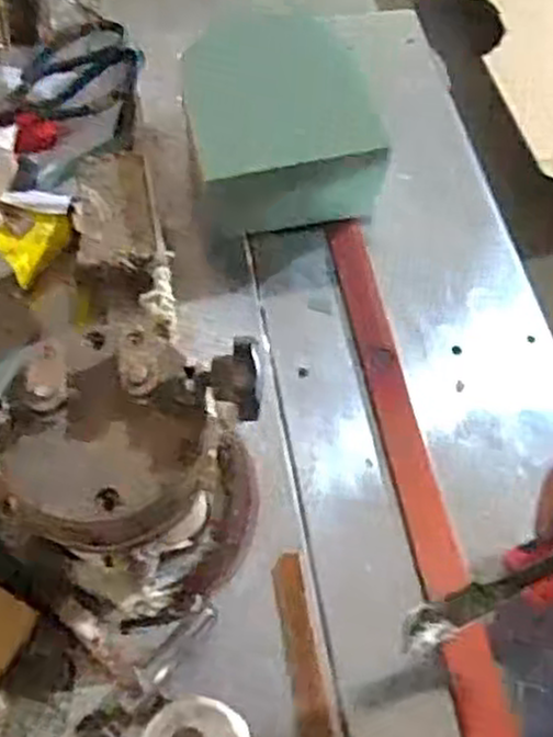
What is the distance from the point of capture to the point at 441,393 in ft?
2.105

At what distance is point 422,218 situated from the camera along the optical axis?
707 mm

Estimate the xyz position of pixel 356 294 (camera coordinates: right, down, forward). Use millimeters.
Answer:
(64, -61, 680)

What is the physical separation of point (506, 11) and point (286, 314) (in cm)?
158.0

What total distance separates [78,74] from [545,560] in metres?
0.555

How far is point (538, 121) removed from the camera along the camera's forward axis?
5.721 feet

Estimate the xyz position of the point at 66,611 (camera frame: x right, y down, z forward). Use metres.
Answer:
(-0.129, 0.146, 0.540)

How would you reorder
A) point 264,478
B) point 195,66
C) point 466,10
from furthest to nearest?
1. point 466,10
2. point 195,66
3. point 264,478

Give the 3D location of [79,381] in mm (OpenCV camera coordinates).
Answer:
(-110, 6, 473)

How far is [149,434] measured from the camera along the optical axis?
46.0 centimetres

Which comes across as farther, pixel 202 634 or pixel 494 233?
pixel 494 233

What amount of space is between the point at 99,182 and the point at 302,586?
33.5cm

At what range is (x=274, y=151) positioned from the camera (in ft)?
2.980

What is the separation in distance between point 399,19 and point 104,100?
12.91 inches

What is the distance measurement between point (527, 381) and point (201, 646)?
11.78 inches

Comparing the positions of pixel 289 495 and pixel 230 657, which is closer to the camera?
pixel 230 657

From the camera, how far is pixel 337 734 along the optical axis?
0.533 metres

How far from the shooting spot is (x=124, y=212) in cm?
64.0

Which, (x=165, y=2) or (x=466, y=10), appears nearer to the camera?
(x=466, y=10)

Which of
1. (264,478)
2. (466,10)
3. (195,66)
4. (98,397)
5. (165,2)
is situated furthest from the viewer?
(165,2)

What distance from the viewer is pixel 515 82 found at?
177.7 centimetres

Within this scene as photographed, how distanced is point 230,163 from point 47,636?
21.42 inches

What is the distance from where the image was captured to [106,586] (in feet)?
1.820
